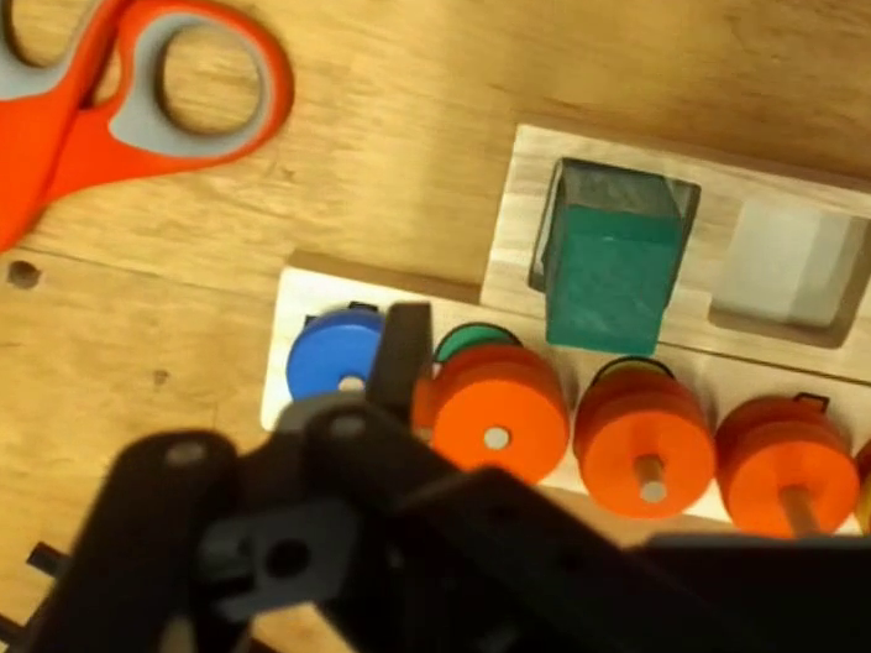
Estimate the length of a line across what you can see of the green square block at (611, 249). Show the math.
Real size ≈ 4.5 cm
Opposite edges: (587, 349), (630, 170)
Apparent size = √((630 - 587)² + (349 - 170)²) = 184 px
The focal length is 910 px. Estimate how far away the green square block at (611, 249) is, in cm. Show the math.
Distance from the camera = focal length · real size / apparent size = 910 · 4.5 / 184 = 22.3 cm
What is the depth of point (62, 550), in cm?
29.1
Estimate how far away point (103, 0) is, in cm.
22.4
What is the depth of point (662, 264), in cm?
20.5
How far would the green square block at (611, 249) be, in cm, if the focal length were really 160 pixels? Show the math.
Distance from the camera = focal length · real size / apparent size = 160 · 4.5 / 184 = 3.9 cm
